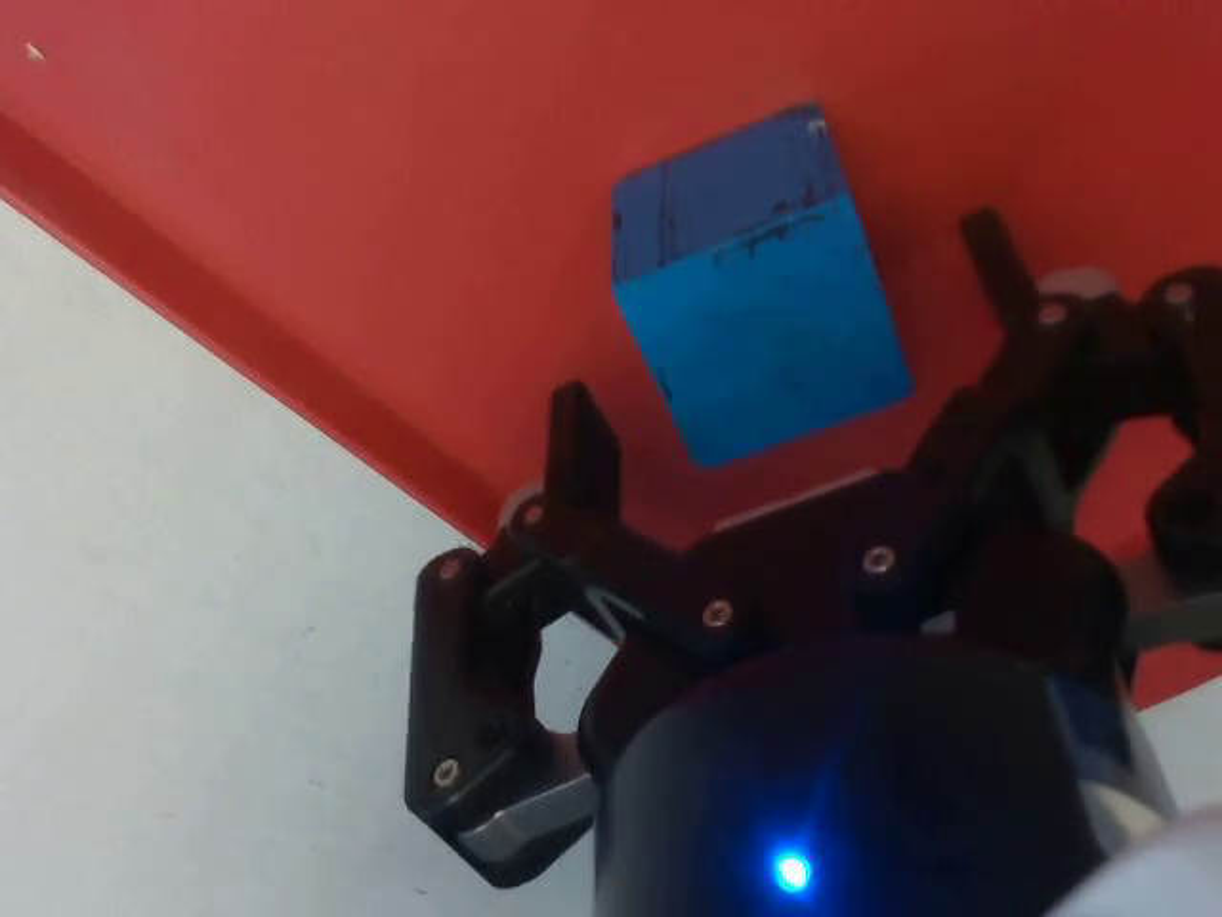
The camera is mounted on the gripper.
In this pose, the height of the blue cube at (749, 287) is 5.3 centimetres.
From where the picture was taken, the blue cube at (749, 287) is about 22.7 centimetres away.
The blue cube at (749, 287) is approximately 4.8 centimetres in width.
